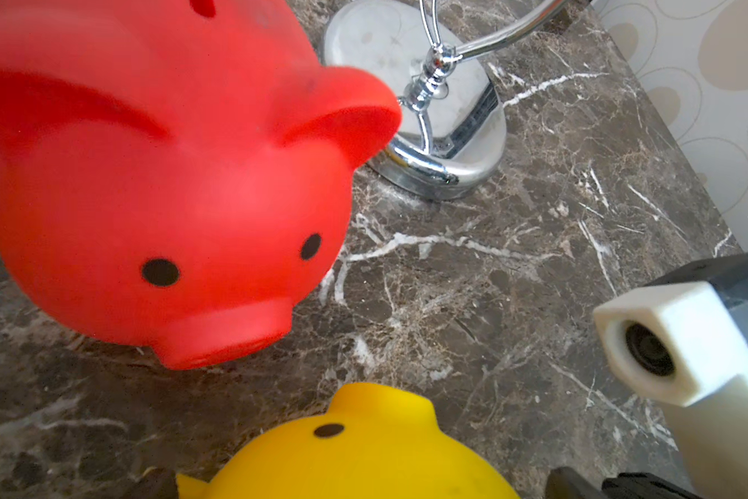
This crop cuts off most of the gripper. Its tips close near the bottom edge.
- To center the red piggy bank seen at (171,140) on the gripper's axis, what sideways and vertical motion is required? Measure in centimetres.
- 3.6 cm to the left, 7.8 cm up.
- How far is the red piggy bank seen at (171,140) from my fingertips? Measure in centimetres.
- 8.7 cm.
